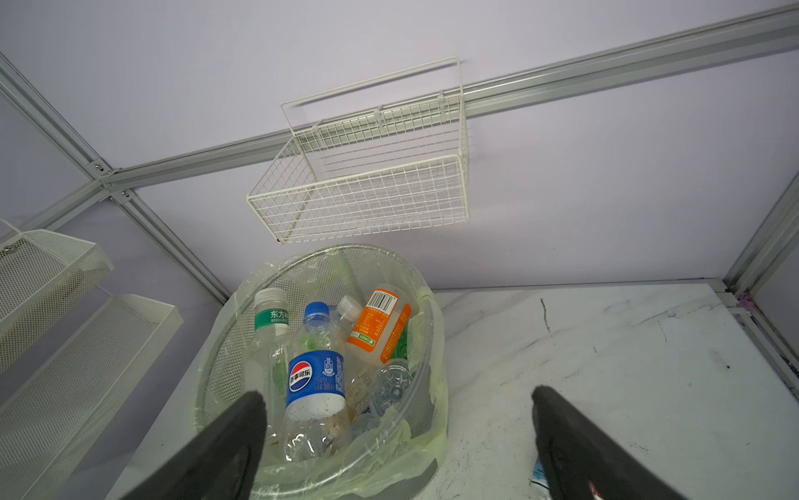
sideways and vertical correction to aim the gripper at the Pepsi bottle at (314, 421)?
[A] left by 73 millimetres, up by 155 millimetres
[B] right by 73 millimetres, up by 155 millimetres
[C] right by 73 millimetres, down by 155 millimetres
[D] left by 73 millimetres, down by 155 millimetres
Answer:
[D]
What's the left-right separation from the fingertips to the green label at (270, 316)?
[A] left by 156 millimetres
[B] right by 156 millimetres
Answer:
[A]
For the orange label at (367, 330), what's the left/right correction for the gripper?
[A] right by 35 millimetres
[B] left by 35 millimetres
Answer:
[B]
